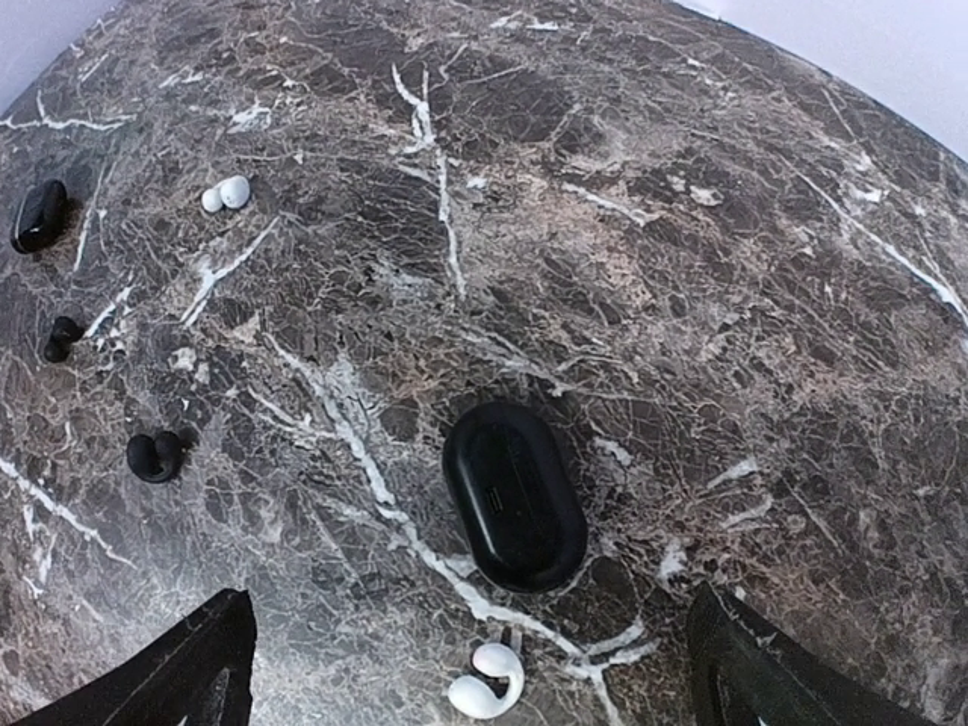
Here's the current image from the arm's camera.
Seen from the camera, does reaching the black earbud near [156, 460] from its right put the hand between the white earbud near [472, 696] and the black earbud near [156, 460]?
Yes
Were the photo printed and hung upside down on a wall, which of the white earbud near [472, 696] or the black earbud near [156, 460] would be seen nearer the floor?
The black earbud
If this photo were rotated a quarter turn clockwise, which part would the black earbud near [156, 460] end up in, bottom or top?
Top
